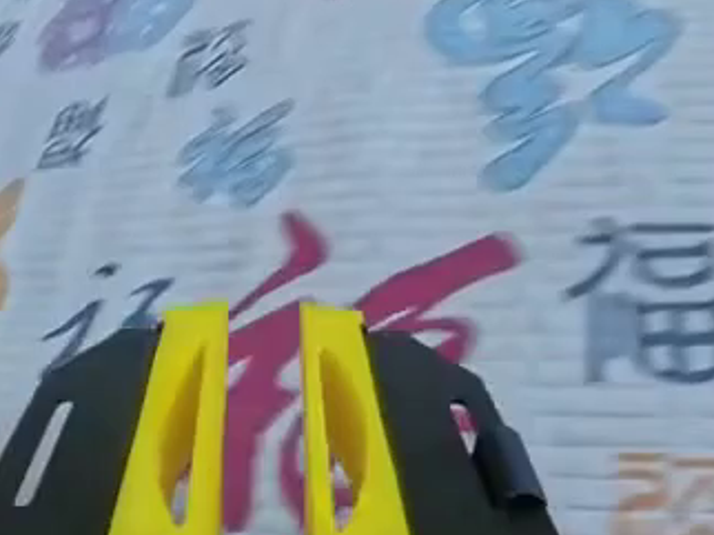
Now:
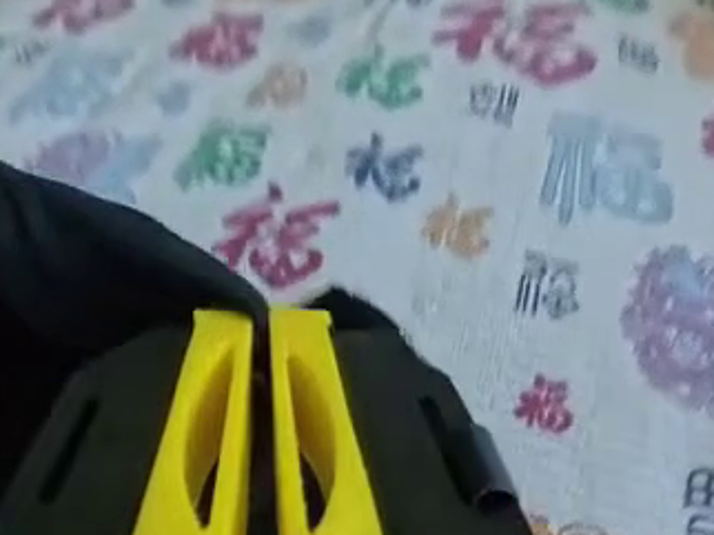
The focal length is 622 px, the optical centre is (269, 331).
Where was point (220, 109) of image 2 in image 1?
out of view
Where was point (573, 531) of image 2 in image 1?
out of view
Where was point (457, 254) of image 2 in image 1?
out of view
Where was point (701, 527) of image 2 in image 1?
out of view
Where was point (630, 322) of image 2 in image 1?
out of view
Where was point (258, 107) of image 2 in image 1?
out of view
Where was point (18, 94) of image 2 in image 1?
out of view
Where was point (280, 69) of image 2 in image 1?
out of view
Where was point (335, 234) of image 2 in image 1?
out of view
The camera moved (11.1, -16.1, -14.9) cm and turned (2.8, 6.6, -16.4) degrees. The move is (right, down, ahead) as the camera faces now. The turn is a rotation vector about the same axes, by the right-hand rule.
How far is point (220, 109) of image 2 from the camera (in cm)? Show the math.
Match in image 1: out of view, so can't triangulate
Depth: about 74.4 cm
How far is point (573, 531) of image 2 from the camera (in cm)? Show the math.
Match in image 1: out of view, so can't triangulate
Depth: about 43.2 cm
